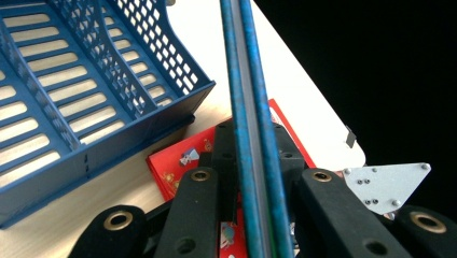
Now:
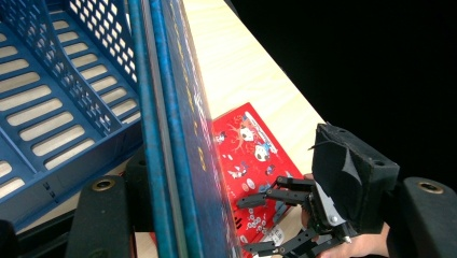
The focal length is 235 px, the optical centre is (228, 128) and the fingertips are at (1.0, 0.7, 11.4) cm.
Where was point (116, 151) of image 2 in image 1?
[147, 133]
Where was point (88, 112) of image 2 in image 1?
[122, 94]
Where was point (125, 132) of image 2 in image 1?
[159, 115]
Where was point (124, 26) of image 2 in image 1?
[163, 13]
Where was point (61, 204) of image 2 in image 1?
[92, 180]
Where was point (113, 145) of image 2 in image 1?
[145, 128]
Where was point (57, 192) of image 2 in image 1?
[90, 168]
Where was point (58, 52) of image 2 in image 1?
[102, 33]
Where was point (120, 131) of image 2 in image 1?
[155, 113]
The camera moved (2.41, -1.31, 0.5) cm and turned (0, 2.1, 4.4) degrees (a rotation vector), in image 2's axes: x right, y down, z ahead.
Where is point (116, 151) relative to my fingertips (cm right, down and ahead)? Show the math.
Same point in image 1: (147, 133)
Lens distortion: small
Without the rotation = (147, 133) rotated by (0, -2.1, -4.4) degrees = (138, 140)
Shift in x = 138 - 116 = 22 px
Pixels from centre = 138 - 228 = -90 px
Depth = (focal length · move right - pixels from centre · move ahead) / shift = (235 · 2.41 - (-90) · 0.5) / 22 = (566.35 - (-45)) / 22 = 611.35 / 22 = 27.8 cm
Right of the camera = (x - centre x) · depth / focal length = (116 - 228) · 27.8 / 235 = -13.2 cm
Down from the camera = (y - centre y) · depth / focal length = (151 - 128) · 27.8 / 235 = 2.7 cm
From the fingertips = (right, down, depth) - fingertips = (-13.2, 2.7, 27.8) - (1.0, 0.7, 11.4) = (-14.2, 2.0, 16.4) cm
Between the fingers? no
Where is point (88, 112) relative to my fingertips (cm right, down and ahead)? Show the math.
Same point in image 1: (122, 94)
Lens distortion: small
Without the rotation = (122, 94) rotated by (0, -2.1, -4.4) degrees = (109, 102)
Shift in x = 109 - 88 = 21 px
Pixels from centre = 109 - 228 = -119 px
Depth = (focal length · move right - pixels from centre · move ahead) / shift = (235 · 2.41 - (-119) · 0.5) / 21 = (566.35 - (-59.5)) / 21 = 625.85 / 21 = 29.8 cm
Right of the camera = (x - centre x) · depth / focal length = (88 - 228) · 29.8 / 235 = -17.8 cm
Down from the camera = (y - centre y) · depth / focal length = (112 - 128) · 29.8 / 235 = -2.0 cm
From the fingertips = (right, down, depth) - fingertips = (-17.8, -2.0, 29.8) - (1.0, 0.7, 11.4) = (-18.8, -2.7, 18.4) cm
Between the fingers? no
